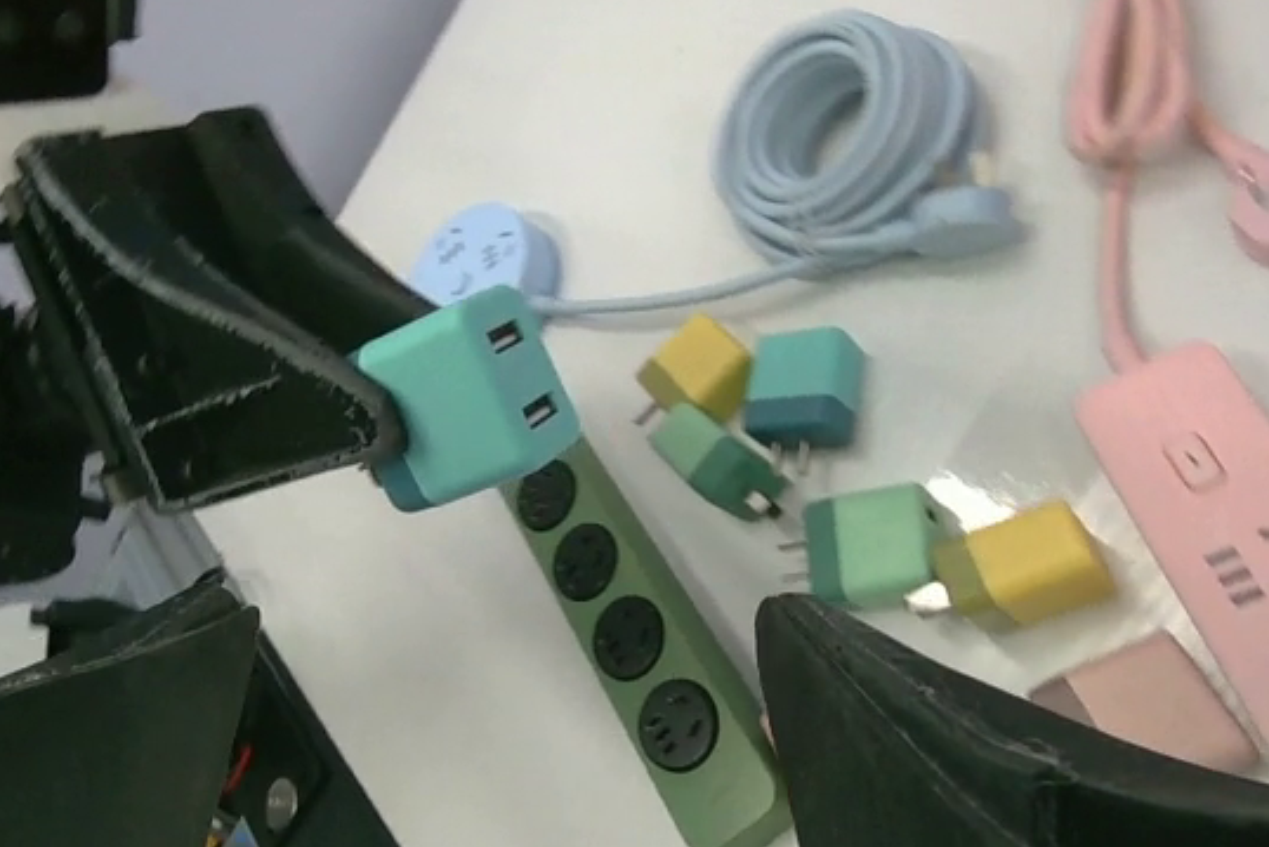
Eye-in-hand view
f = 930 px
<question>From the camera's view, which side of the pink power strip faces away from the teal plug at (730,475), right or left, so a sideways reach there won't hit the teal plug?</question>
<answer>right</answer>
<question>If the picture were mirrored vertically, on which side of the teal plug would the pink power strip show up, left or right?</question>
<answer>right</answer>
